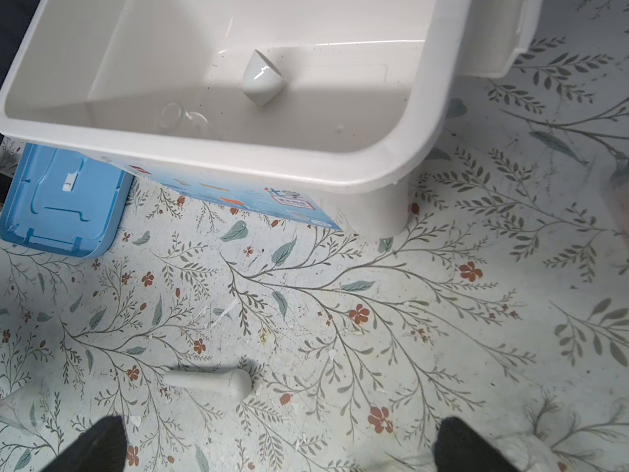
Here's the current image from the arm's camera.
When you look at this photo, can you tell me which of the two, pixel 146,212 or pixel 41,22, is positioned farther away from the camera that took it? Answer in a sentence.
It would be pixel 146,212.
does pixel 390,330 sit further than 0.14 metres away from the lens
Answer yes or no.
yes
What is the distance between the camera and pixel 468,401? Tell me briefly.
Close to 0.246 metres.
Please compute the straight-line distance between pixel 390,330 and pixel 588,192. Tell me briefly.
~0.168 metres
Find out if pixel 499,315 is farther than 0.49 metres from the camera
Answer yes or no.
no
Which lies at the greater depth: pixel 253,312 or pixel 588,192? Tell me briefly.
Probably pixel 253,312.
